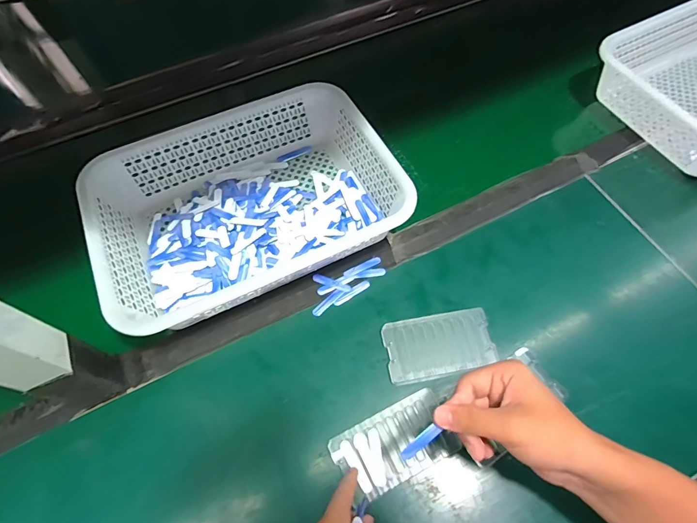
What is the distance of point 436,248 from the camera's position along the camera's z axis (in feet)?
1.648

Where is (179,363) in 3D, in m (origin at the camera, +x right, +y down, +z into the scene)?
(-0.193, 0.118, 0.451)

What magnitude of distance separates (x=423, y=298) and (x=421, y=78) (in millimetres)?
850

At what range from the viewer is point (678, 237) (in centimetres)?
52.7

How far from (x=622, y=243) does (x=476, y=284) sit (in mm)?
213

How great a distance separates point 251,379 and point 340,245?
0.190 metres

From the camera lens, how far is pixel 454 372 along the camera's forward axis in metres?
0.427

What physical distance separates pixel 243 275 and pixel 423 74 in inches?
34.75

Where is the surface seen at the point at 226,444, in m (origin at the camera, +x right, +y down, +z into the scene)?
(-0.125, 0.189, 0.403)

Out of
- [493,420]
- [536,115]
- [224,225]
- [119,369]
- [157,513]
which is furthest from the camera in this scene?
[536,115]

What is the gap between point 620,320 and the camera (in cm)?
46.3

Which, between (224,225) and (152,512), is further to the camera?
(224,225)

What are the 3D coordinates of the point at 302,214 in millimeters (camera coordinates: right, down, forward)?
(-62, -64, 530)

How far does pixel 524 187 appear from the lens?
54.9cm

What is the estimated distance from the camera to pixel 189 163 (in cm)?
55.6

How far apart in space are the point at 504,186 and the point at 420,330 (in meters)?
0.256

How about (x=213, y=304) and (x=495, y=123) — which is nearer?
(x=213, y=304)

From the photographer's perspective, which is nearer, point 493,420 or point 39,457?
point 493,420

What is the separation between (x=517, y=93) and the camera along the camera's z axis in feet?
3.372

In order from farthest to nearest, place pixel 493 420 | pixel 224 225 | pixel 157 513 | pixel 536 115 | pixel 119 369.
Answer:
1. pixel 536 115
2. pixel 224 225
3. pixel 119 369
4. pixel 157 513
5. pixel 493 420

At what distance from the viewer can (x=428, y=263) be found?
1.628 feet

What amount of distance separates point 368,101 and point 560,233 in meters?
0.793

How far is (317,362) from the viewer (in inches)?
17.33
